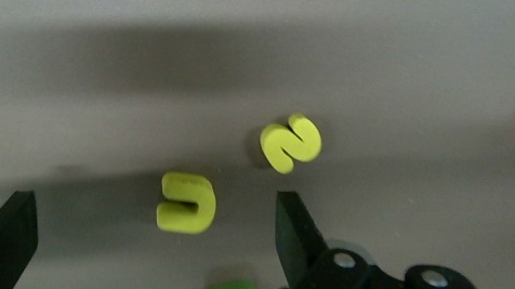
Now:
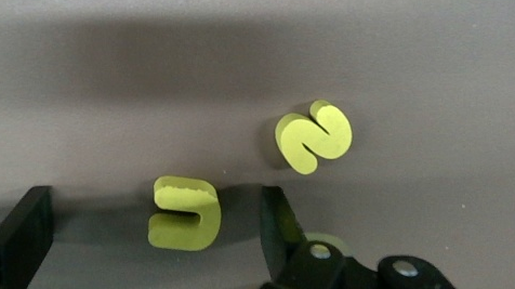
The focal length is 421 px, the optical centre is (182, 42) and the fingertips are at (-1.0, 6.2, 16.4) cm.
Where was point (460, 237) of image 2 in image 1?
[408, 226]
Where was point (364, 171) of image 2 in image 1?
[330, 170]
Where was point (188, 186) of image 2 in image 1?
[190, 181]
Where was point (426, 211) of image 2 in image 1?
[381, 205]
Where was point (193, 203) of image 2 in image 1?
[193, 195]
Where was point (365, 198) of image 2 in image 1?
[330, 193]
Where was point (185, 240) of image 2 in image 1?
[186, 225]
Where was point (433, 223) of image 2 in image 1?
[386, 215]
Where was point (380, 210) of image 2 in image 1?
[343, 203]
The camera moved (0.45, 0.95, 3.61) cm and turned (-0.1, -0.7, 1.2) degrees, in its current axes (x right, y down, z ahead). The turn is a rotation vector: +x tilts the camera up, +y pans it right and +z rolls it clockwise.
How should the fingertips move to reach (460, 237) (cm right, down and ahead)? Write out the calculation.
Match in image 1: (408, 226)
Lens distortion: small
Corrected for the turn = (408, 226) rotated by (0.1, 0.7, -1.2) degrees = (418, 222)
Disparity in x = 418 - 460 = -42 px
Pixels from centre = 418 - 182 = 236 px
Depth = (focal length · move right - pixels from centre · move ahead) / disparity = (421 · 0.45 - 236 · 3.61) / (-42) = (189.45 - 851.96) / (-42) = -662.51 / (-42) = 15.8 cm
Right of the camera = (x - centre x) · depth / focal length = (460 - 182) · 15.8 / 421 = 10.4 cm
Down from the camera = (y - centre y) · depth / focal length = (237 - 42) · 15.8 / 421 = 7.3 cm
From the fingertips = (right, down, depth) - fingertips = (10.4, 7.3, 15.8) - (-1.0, 6.2, 16.4) = (11.4, 1.1, -0.6) cm
Is that point where the fingertips would close? no
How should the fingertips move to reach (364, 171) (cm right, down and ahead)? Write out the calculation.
Match in image 1: (330, 170)
Lens distortion: small
Corrected for the turn = (330, 170) rotated by (0.1, 0.7, -1.2) degrees = (338, 167)
Disparity in x = 338 - 364 = -26 px
Pixels from centre = 338 - 182 = 156 px
Depth = (focal length · move right - pixels from centre · move ahead) / disparity = (421 · 0.45 - 156 · 3.61) / (-26) = (189.45 - 563.16) / (-26) = -373.71 / (-26) = 14.4 cm
Right of the camera = (x - centre x) · depth / focal length = (364 - 182) · 14.4 / 421 = 6.2 cm
Down from the camera = (y - centre y) · depth / focal length = (171 - 42) · 14.4 / 421 = 4.4 cm
From the fingertips = (right, down, depth) - fingertips = (6.2, 4.4, 14.4) - (-1.0, 6.2, 16.4) = (7.2, -1.8, -2.0) cm
Is that point where the fingertips would close? no
